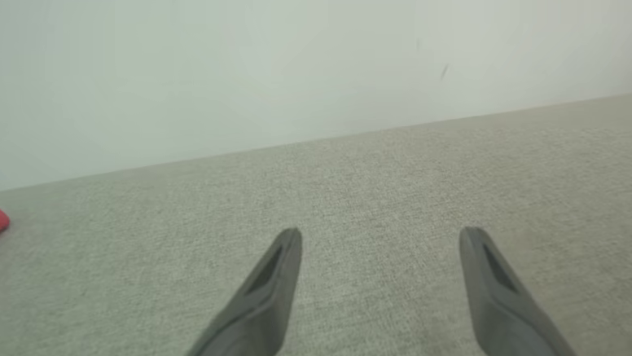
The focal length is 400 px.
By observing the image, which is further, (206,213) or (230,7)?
(230,7)

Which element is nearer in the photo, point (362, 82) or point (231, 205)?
point (231, 205)

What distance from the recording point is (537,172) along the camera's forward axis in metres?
0.207

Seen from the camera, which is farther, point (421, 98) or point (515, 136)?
point (421, 98)

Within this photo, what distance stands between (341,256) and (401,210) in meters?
0.043

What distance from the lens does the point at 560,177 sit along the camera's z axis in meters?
0.200

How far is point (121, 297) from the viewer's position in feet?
0.543

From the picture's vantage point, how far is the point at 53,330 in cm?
15.5

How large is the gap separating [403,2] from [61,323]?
413 millimetres

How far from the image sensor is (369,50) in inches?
17.62

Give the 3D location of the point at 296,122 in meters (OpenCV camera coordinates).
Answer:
(-0.019, -0.062, 0.470)

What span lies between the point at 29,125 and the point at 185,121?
147 mm

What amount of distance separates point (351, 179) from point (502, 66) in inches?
13.79

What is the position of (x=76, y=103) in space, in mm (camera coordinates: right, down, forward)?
(-234, -71, 433)

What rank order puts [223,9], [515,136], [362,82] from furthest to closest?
[362,82], [223,9], [515,136]

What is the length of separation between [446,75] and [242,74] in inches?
9.17

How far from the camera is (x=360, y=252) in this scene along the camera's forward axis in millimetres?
166

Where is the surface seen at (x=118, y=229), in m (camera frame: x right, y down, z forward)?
(-0.101, 0.027, 0.217)

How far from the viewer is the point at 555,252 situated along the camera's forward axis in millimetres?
147

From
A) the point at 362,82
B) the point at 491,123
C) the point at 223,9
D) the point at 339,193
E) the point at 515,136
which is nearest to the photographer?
the point at 339,193

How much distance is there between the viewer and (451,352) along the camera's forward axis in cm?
11.6

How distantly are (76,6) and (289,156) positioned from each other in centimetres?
26.5

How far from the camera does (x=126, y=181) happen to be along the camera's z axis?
280mm
